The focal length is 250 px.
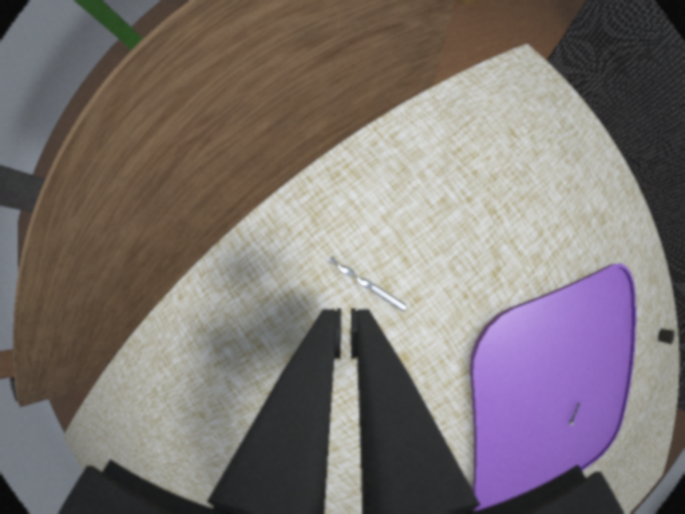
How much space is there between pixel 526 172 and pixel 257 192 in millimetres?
434

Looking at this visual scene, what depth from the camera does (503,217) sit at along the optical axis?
18.6cm

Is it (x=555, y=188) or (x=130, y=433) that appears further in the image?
(x=130, y=433)

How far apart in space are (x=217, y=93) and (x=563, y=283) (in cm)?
40.7

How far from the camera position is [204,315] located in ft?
0.71

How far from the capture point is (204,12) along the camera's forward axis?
11.8 cm

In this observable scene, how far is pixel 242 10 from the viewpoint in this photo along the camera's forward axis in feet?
0.45

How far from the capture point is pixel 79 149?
13.2 cm

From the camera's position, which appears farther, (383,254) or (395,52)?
(395,52)

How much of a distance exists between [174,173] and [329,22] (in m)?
0.27

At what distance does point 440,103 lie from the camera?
7.83 inches

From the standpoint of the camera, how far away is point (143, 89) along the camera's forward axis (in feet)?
0.47

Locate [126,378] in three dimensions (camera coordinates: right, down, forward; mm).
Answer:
(-303, 170, 230)

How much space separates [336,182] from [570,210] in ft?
0.77

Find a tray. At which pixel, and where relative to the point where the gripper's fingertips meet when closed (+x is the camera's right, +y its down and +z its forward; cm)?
[549,380], offset (19.9, 9.0, 5.1)

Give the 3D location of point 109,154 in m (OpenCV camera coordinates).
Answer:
(-0.247, -0.108, 0.168)

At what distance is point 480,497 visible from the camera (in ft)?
0.53

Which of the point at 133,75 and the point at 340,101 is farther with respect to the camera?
the point at 340,101
